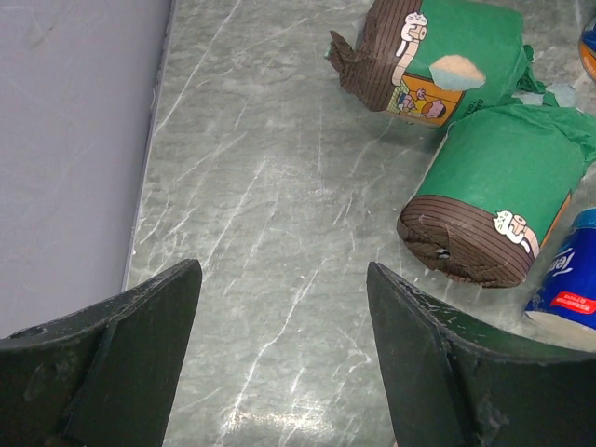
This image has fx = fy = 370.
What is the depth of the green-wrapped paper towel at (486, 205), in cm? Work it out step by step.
Real span ≈ 15.7 cm
Edges: (448, 274), (543, 106)
Apparent span = sqrt((543 - 448)^2 + (274 - 106)^2) = 193 px
Depth = focal length * real span / apparent span = 370 * 15.7 / 193 = 30.1 cm
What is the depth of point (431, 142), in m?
0.390
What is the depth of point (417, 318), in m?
0.094
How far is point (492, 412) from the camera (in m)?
0.059
